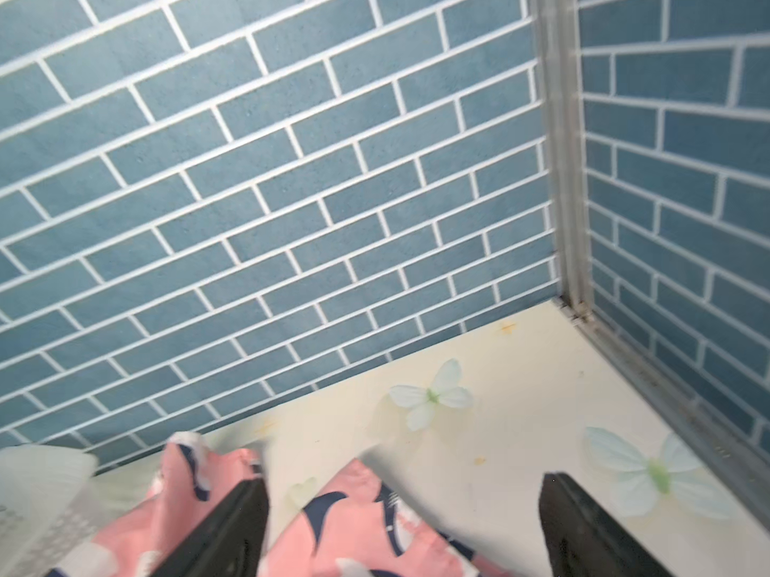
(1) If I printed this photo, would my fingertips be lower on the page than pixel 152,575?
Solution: no
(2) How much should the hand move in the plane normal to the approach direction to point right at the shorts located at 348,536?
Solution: left by 4.0 centimetres; down by 26.2 centimetres
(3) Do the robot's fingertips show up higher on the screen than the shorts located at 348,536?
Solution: yes
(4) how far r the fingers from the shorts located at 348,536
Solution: ~29.9 centimetres
